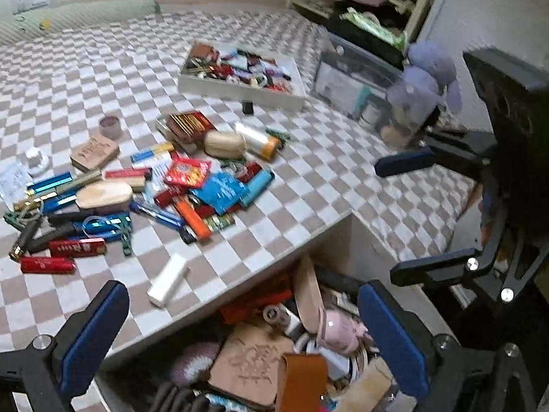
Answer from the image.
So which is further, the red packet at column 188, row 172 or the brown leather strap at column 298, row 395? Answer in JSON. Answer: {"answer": "red packet"}
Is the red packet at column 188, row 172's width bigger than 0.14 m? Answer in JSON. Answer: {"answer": false}
